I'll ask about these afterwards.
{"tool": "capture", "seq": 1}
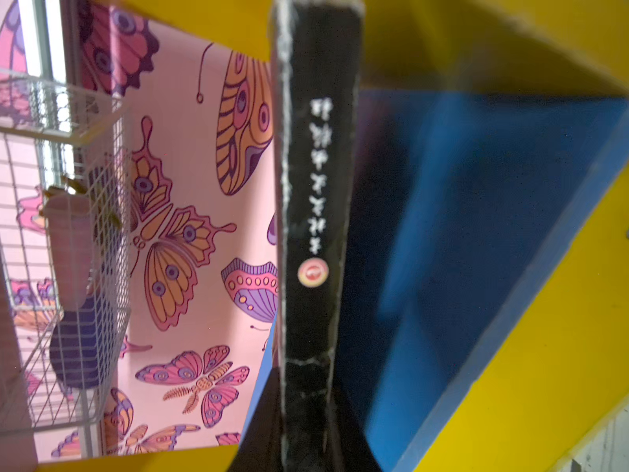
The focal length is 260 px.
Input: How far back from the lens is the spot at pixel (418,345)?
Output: I'd say 11.3 cm.
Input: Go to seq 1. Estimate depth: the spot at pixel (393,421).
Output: Estimated at 12.0 cm.
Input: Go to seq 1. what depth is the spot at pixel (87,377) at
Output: Its depth is about 23.5 cm.
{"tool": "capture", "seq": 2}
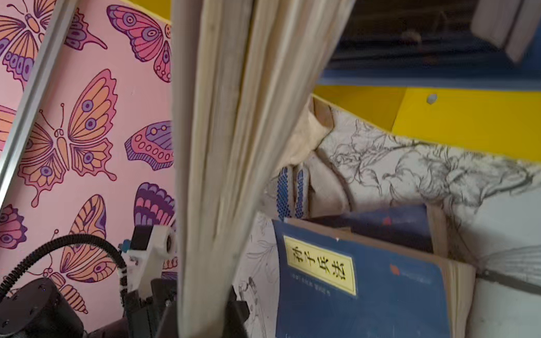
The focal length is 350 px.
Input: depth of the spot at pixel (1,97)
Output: Roughly 52.2 cm from the viewpoint.
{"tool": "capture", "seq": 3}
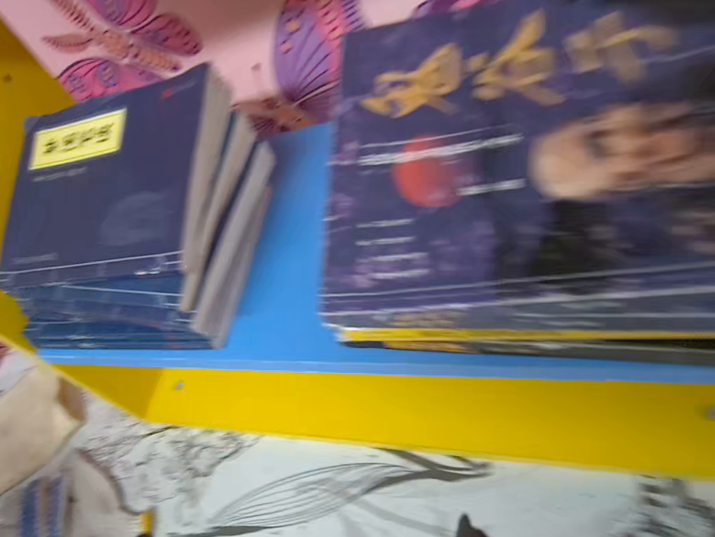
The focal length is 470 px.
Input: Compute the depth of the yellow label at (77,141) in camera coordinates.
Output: 32.0 cm.
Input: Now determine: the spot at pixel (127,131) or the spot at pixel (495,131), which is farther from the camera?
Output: The spot at pixel (127,131) is the farther one.
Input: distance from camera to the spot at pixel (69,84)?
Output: Looks like 57.0 cm.
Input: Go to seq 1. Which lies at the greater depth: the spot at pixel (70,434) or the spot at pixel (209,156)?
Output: It would be the spot at pixel (70,434).
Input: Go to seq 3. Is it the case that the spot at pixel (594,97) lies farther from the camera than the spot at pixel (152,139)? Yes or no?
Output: no
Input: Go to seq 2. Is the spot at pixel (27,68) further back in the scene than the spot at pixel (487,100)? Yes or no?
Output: yes
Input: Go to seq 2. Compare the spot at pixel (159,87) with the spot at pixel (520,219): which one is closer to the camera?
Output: The spot at pixel (520,219) is nearer the lens.
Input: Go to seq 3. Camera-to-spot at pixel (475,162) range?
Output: The depth is 21.0 cm.
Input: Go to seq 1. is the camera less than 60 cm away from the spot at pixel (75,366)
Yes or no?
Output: yes
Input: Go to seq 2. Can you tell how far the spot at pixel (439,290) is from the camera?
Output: It's 27.1 cm away.
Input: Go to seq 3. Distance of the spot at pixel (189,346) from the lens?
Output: The spot at pixel (189,346) sits about 28.8 cm away.
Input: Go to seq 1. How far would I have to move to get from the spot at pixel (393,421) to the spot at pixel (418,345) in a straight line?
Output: My estimate is 3.5 cm.
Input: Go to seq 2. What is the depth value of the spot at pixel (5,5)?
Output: 48.9 cm from the camera.
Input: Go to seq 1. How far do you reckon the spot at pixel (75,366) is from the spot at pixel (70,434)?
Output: The distance is about 46.5 cm.
